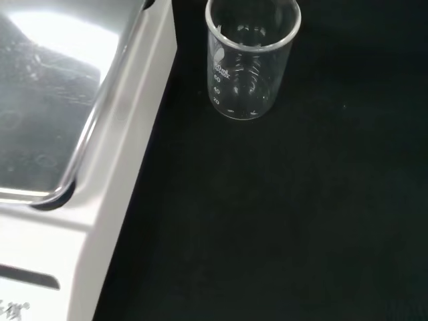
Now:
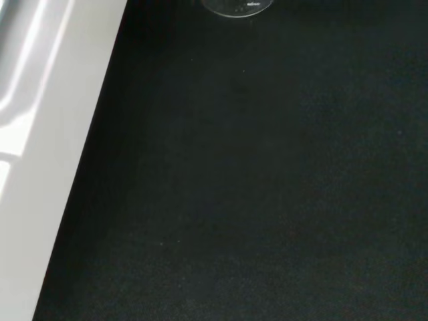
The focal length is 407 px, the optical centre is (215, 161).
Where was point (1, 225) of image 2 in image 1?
[76, 280]
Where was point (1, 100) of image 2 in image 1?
[80, 186]
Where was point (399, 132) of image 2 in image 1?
[366, 211]
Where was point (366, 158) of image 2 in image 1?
[342, 231]
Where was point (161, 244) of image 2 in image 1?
[183, 299]
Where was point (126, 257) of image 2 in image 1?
[154, 310]
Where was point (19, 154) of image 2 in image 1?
[91, 224]
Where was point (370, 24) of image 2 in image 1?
[340, 128]
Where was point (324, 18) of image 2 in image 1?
[306, 122]
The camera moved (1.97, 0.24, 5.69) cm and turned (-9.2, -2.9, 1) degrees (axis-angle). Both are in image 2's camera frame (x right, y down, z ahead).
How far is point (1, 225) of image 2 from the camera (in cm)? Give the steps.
Same point in image 1: (76, 280)
Lens distortion: small
Without the rotation = (76, 280) rotated by (9.2, 2.9, -1) degrees = (104, 213)
Parallax in x = 104 - 1 = 103 px
Pixels from centre = 104 - 215 = -111 px
Depth = (focal length * move right - pixels from centre * move ahead) / parallax = (407 * 1.97 - (-111) * 5.69) / 103 = (801.79 - (-631.59)) / 103 = 1433.38 / 103 = 13.9 cm
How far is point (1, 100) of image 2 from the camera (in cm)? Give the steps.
Same point in image 1: (80, 186)
Lens distortion: small
Without the rotation = (80, 186) rotated by (9.2, 2.9, -1) degrees = (102, 123)
Parallax in x = 102 - 1 = 101 px
Pixels from centre = 102 - 215 = -113 px
Depth = (focal length * move right - pixels from centre * move ahead) / parallax = (407 * 1.97 - (-113) * 5.69) / 101 = (801.79 - (-642.97)) / 101 = 1444.76 / 101 = 14.3 cm
